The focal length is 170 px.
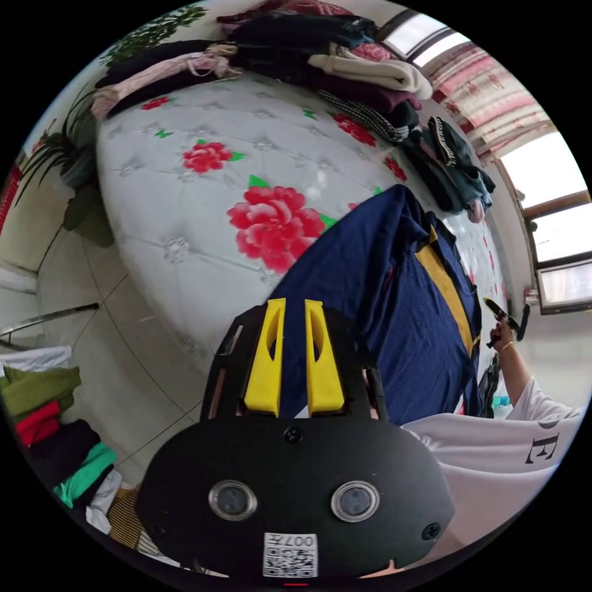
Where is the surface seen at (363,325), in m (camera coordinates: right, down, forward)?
(0.083, 0.031, 0.209)

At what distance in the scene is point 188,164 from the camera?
0.159 m

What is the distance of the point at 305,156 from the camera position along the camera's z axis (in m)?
0.220

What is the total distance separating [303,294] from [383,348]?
132 millimetres

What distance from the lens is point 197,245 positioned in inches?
6.22

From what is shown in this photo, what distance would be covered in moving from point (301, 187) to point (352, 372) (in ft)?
0.763

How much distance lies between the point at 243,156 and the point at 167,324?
240mm

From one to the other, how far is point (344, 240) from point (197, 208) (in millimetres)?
184

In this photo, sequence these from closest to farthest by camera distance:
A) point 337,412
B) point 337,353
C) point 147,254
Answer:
point 337,412, point 337,353, point 147,254

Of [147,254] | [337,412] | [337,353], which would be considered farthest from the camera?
[147,254]

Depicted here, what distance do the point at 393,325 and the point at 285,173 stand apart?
264 millimetres

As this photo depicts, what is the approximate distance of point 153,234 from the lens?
142 millimetres

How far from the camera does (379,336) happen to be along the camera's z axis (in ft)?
0.705

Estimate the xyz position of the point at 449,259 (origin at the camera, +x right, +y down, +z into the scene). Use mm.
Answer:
(376, -101, 325)

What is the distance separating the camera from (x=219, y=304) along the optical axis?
0.532 feet

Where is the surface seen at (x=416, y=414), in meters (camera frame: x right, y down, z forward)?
(0.230, 0.219, 0.245)

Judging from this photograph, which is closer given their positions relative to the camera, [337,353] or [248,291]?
[337,353]

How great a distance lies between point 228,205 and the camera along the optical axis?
0.572 feet

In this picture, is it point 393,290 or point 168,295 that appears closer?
point 168,295

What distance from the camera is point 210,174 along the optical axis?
0.170m

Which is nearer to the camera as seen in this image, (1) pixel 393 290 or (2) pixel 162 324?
(2) pixel 162 324

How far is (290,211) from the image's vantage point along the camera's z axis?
200 mm

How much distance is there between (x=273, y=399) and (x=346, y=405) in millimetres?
29
